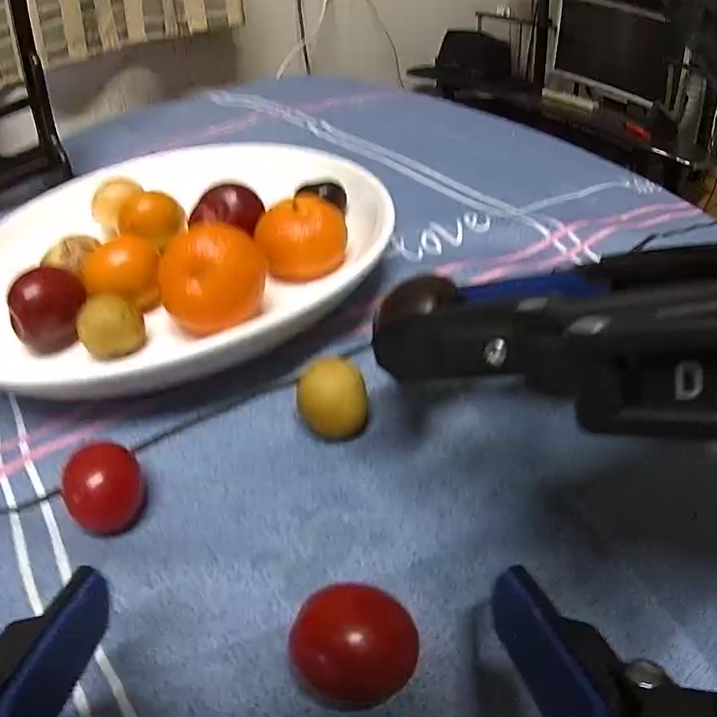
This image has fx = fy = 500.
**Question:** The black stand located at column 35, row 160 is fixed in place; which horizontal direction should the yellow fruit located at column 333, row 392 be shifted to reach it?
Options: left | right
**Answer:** left

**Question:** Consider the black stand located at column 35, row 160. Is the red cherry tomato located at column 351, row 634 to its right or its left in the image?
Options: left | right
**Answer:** right

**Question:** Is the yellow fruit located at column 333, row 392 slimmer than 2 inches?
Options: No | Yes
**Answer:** Yes

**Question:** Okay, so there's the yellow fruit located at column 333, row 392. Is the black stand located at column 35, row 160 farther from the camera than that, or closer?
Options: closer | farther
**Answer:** farther

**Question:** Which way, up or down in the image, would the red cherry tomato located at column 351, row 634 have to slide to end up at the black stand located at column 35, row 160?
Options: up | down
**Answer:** up

